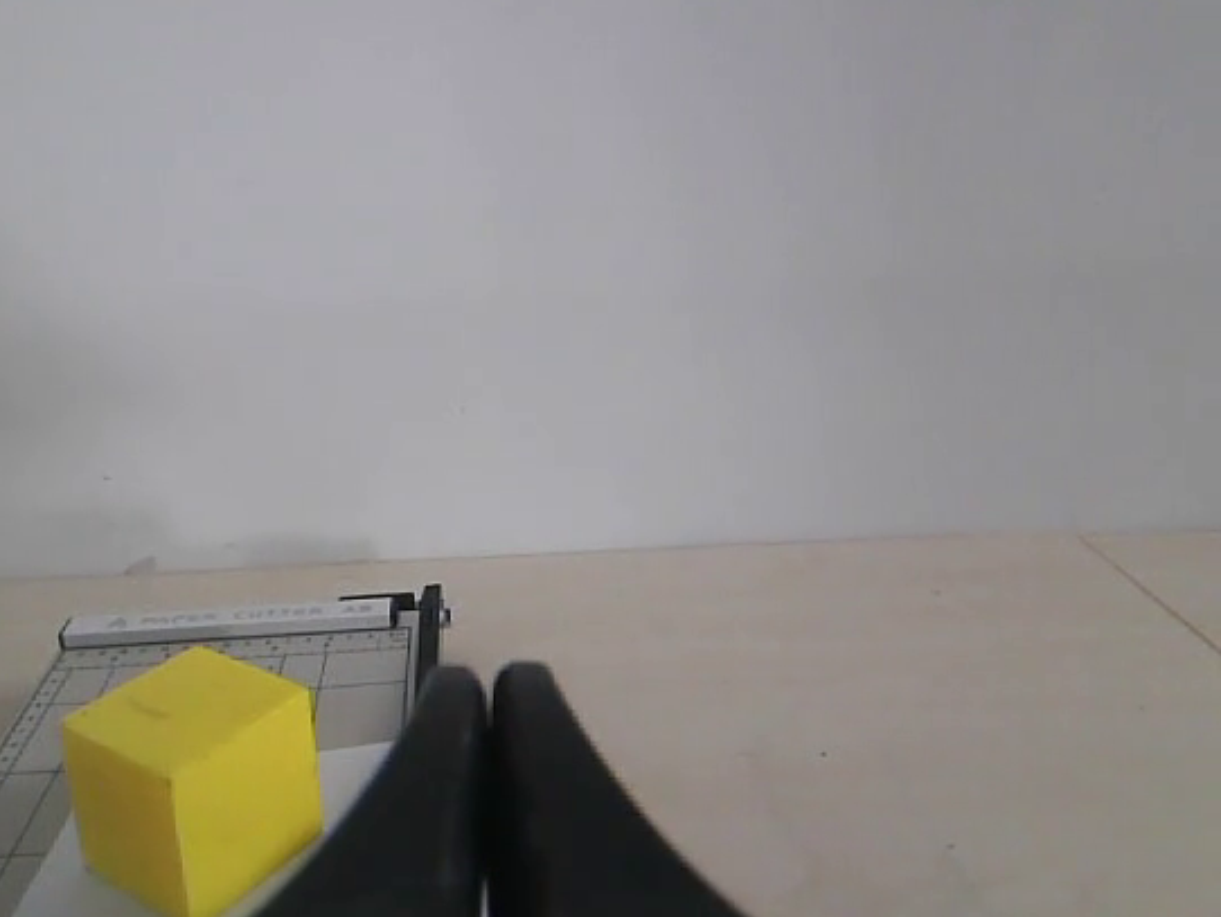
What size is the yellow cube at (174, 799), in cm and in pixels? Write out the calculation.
Actual span ≈ 9.0 cm
Edge pixels: (84, 848), (313, 726)
Span in pixels = sqrt((313 - 84)^2 + (848 - 726)^2) = 259 px
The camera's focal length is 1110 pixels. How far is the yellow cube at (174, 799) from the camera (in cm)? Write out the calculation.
Depth = focal length * actual span / span in pixels = 1110 * 9.0 / 259 = 38.6 cm
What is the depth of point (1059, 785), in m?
0.478
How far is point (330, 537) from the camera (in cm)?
71.2
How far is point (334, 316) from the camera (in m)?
0.660
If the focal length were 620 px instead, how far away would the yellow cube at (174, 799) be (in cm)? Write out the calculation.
Depth = focal length * actual span / span in pixels = 620 * 9.0 / 259 = 21.5 cm
